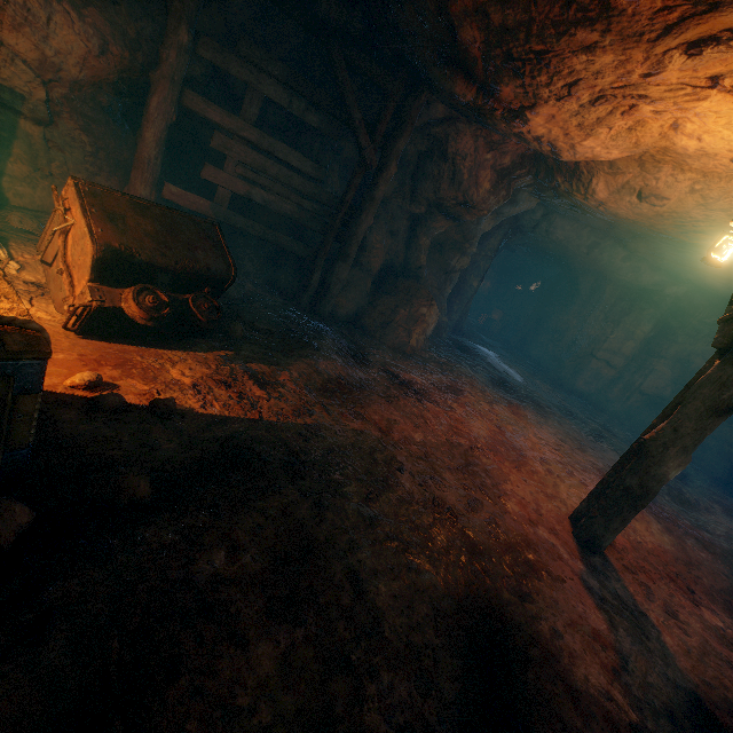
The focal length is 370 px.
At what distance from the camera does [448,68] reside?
5.21 meters

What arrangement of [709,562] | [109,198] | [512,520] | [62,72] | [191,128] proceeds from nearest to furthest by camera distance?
[109,198]
[512,520]
[62,72]
[709,562]
[191,128]

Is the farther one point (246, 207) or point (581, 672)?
point (246, 207)

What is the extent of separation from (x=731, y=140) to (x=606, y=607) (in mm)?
5766

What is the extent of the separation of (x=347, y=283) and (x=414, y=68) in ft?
12.6

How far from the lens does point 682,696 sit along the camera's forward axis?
2893mm

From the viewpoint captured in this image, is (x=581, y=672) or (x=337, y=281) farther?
(x=337, y=281)

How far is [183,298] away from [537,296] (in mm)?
19558

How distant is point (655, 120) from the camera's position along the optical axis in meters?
4.93

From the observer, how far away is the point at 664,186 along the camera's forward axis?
247 inches

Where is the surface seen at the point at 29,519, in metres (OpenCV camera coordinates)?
(-1.68, 0.76, 1.82)

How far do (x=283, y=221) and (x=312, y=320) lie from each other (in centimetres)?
234

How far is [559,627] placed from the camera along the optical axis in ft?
9.78

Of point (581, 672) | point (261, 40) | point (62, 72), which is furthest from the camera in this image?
point (261, 40)

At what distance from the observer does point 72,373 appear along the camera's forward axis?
294cm

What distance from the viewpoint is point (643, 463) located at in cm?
399

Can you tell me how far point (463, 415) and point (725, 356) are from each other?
3.34m

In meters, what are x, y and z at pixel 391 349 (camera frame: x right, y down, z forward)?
(0.53, -0.36, 7.88)

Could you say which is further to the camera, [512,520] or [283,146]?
[283,146]

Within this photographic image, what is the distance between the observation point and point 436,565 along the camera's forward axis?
2900 mm

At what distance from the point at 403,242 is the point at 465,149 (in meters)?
2.49

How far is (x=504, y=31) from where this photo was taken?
379 centimetres

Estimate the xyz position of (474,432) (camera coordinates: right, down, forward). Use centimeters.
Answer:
(169, 103, 571)
